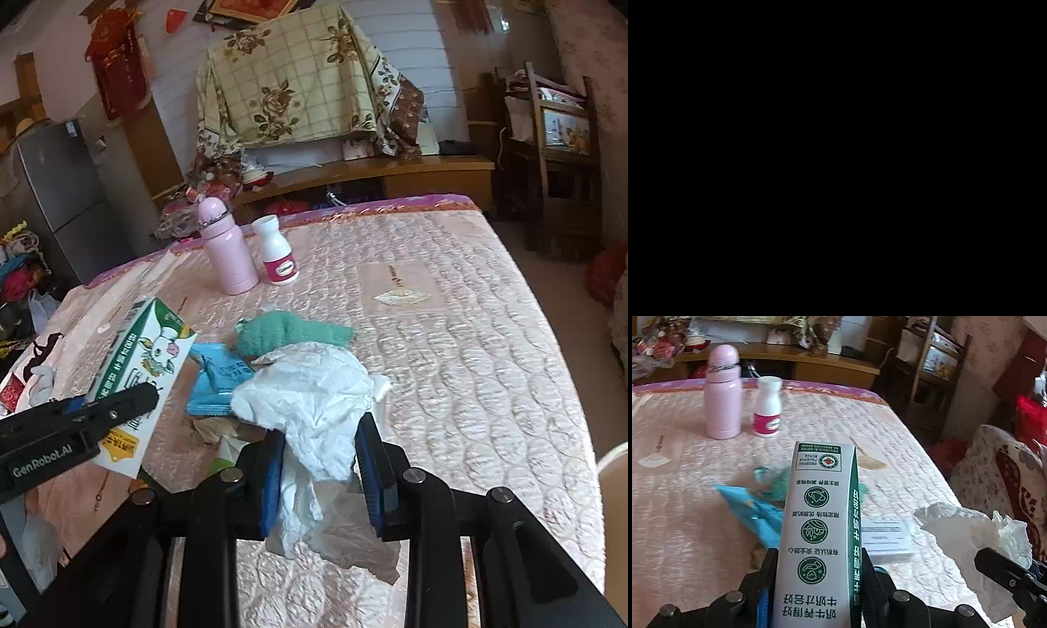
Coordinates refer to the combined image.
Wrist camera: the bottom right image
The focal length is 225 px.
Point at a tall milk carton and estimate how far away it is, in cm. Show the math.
Pixel: (820, 539)
Opposite edges: (778, 559), (860, 563)
Size in the image = √((860 − 778)² + (563 − 559)²) = 82 px
Physical size ≈ 3.4 cm
Distance from the camera = focal length × physical size ÷ size in the image = 225 × 3.4 ÷ 82 = 9.3 cm
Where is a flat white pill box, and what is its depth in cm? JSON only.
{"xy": [888, 539], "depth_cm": 22.9}
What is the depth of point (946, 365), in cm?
110.8
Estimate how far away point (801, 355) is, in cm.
117.2
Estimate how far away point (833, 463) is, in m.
0.11
